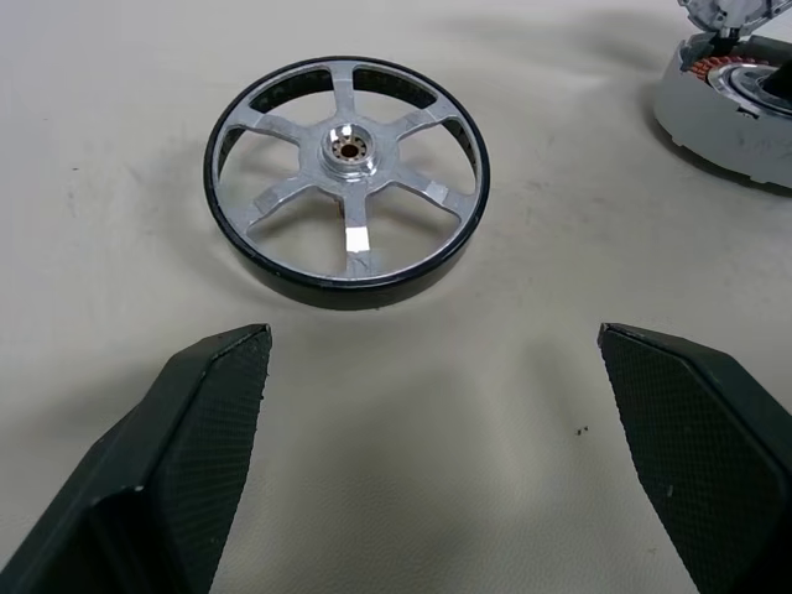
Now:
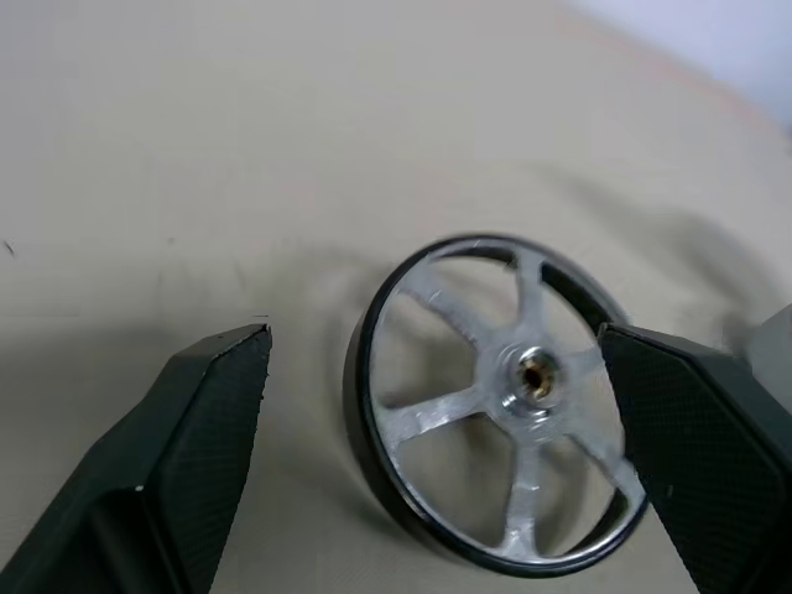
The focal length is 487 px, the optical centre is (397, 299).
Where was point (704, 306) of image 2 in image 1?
[614, 84]
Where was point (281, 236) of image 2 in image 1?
[168, 141]
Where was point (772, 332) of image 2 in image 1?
[670, 75]
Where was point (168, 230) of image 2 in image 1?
[70, 163]
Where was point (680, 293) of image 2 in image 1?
[584, 81]
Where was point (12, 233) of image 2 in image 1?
out of view
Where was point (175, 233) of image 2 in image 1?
[76, 163]
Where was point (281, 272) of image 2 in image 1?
[172, 165]
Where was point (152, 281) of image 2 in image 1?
[64, 200]
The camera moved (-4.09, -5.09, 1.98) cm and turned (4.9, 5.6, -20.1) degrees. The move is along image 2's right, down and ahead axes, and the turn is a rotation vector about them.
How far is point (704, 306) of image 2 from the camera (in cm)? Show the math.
Same point in image 1: (614, 84)
Lens distortion: small
With the camera's turn undone = (614, 84) rotated by (-4.9, -5.6, 20.1) degrees = (604, 212)
Shift in x = 604 − 704 = -100 px
Pixels from centre = 604 − 397 = 207 px
Depth = (focal length × move right − pixels from centre × move ahead) ÷ shift = (487 × (-4.09) − 207 × 1.98) ÷ (-100) = (-1991.83 − 409.86) ÷ (-100) = -2401.69 ÷ (-100) = 24.0 cm
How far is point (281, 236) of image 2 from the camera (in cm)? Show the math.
Same point in image 1: (168, 141)
Lens distortion: small
With the camera's turn undone = (168, 141) rotated by (-4.9, -5.6, 20.1) degrees = (180, 101)
Shift in y = 101 − 236 = -135 px
Pixels from centre = 101 − 299 = -198 px
Depth = (focal length × move down − pixels from centre × move ahead) ÷ shift = (487 × (-5.09) − (-198) × 1.98) ÷ (-135) = (-2478.83 − (-392.04)) ÷ (-135) = -2086.79 ÷ (-135) = 15.5 cm
